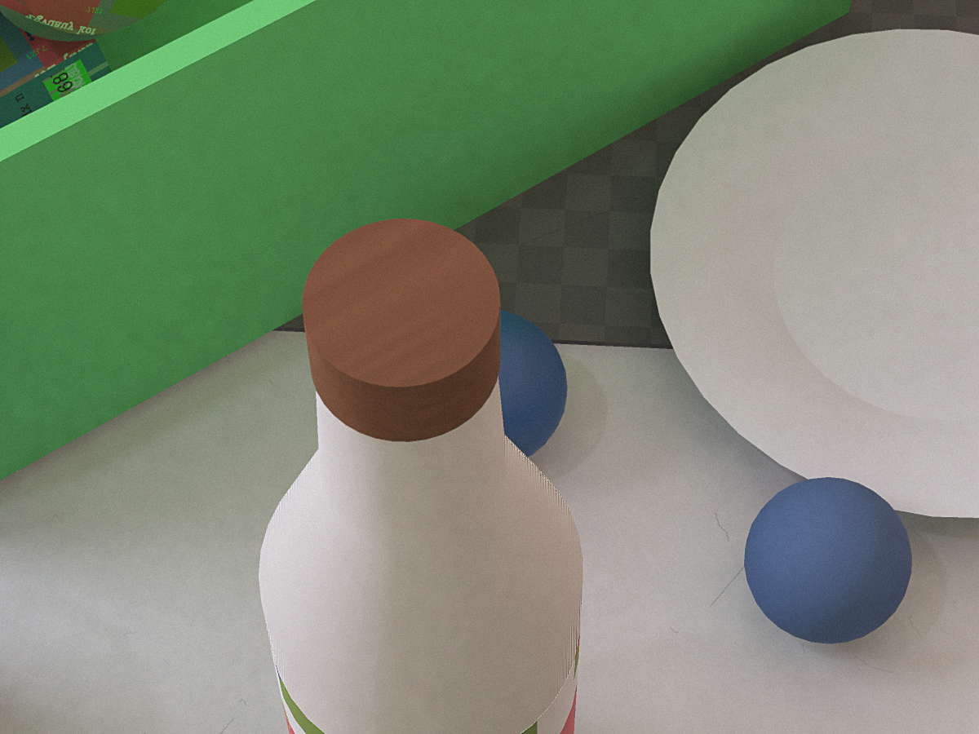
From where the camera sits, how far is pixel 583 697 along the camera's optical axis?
0.57 m

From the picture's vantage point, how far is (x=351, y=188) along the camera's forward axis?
23.43 inches

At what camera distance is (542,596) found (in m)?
0.42

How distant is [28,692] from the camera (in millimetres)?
576

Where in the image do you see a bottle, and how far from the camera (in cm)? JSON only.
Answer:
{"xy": [418, 511], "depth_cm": 38.7}

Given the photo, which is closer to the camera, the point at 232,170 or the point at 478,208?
the point at 232,170

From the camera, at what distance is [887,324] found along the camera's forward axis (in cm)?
62.0

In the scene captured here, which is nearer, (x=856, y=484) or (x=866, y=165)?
(x=856, y=484)

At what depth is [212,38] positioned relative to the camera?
523 mm

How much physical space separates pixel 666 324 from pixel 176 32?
0.17 meters

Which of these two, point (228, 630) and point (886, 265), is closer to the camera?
point (228, 630)

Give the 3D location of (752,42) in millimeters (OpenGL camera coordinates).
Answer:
(73, 90, -658)

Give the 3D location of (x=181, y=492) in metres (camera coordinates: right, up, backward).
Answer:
(-0.078, -0.032, -0.603)

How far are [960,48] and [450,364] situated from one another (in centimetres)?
33.9

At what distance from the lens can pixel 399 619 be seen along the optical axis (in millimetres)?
409

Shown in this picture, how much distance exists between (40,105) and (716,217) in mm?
179

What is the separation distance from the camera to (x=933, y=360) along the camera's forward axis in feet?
2.02
